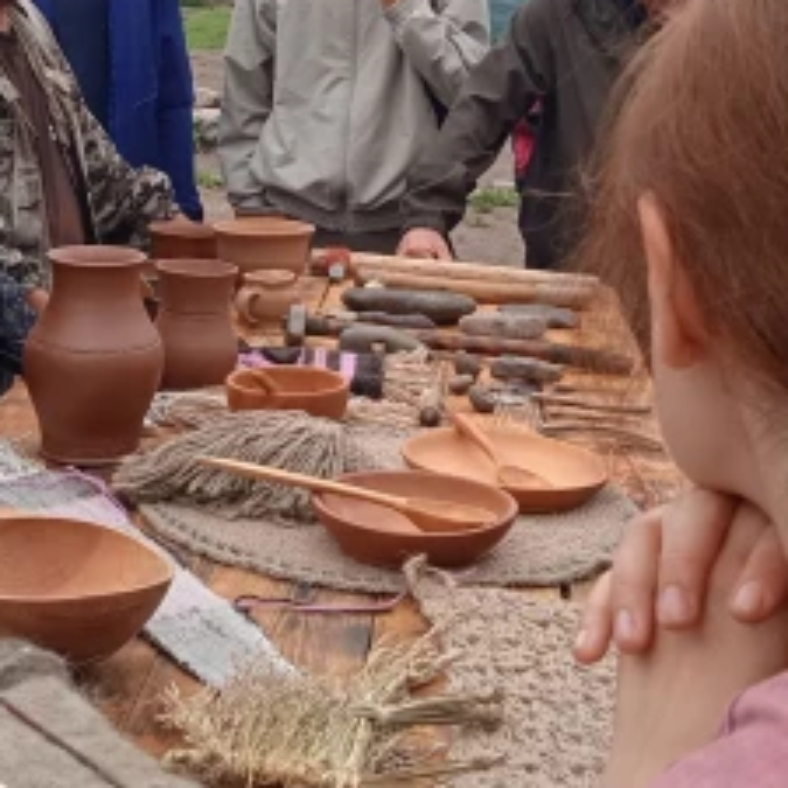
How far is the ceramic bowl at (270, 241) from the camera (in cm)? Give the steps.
Endpoints: (216, 243), (312, 245)
Actual span ~ 18.7 cm
Span in pixels = sqrt((312 - 216)**2 + (245 - 243)**2) = 96 px
Focal length ~ 1770 px
Depth = focal length * actual span / span in pixels = 1770 * 18.7 / 96 = 344.8 cm
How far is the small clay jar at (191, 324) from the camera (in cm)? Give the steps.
Endpoints: (195, 258), (196, 389)
Actual span ~ 21.0 cm
Span in pixels = sqrt((196 - 195)**2 + (389 - 258)**2) = 131 px
Depth = focal length * actual span / span in pixels = 1770 * 21.0 / 131 = 283.7 cm
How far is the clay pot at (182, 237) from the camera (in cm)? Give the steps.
Endpoints: (148, 237), (216, 237)
Actual span ~ 12.4 cm
Span in pixels = 216 - 148 = 68 px
Depth = focal length * actual span / span in pixels = 1770 * 12.4 / 68 = 322.8 cm
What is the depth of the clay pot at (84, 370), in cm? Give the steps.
Endpoints: (93, 245), (93, 467)
Actual span ~ 30.3 cm
Span in pixels = 467 - 245 = 222 px
Depth = focal length * actual span / span in pixels = 1770 * 30.3 / 222 = 241.6 cm
